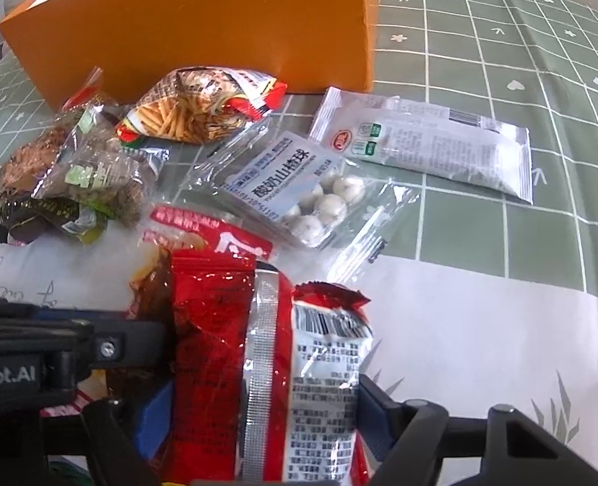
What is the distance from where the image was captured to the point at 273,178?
0.21 m

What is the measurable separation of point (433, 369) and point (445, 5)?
369 millimetres

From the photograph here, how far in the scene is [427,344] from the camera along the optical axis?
0.17 m

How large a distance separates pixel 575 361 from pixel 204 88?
0.783 feet

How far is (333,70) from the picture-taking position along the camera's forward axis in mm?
250

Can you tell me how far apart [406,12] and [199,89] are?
250 mm

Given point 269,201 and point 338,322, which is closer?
point 338,322

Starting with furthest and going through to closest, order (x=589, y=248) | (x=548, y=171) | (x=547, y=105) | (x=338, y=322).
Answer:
(x=547, y=105) > (x=548, y=171) > (x=589, y=248) > (x=338, y=322)

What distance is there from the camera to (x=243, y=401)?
0.11 m

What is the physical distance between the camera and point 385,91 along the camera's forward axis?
26.6cm

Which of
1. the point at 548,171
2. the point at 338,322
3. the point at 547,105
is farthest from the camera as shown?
the point at 547,105

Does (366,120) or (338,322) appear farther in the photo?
(366,120)

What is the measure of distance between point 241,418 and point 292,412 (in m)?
0.02

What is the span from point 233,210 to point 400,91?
14.9 cm

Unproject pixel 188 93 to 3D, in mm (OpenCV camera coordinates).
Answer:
(-62, -88, 214)

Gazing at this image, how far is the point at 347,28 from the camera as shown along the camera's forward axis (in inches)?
8.66

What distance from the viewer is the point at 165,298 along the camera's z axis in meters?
0.14

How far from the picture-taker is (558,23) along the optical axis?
0.32 meters

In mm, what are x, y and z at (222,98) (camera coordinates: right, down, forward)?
(-41, -81, 210)

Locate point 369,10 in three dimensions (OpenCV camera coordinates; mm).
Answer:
(48, -151, 226)

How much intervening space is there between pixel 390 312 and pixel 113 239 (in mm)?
164

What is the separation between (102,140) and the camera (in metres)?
0.21

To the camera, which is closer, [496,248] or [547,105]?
[496,248]
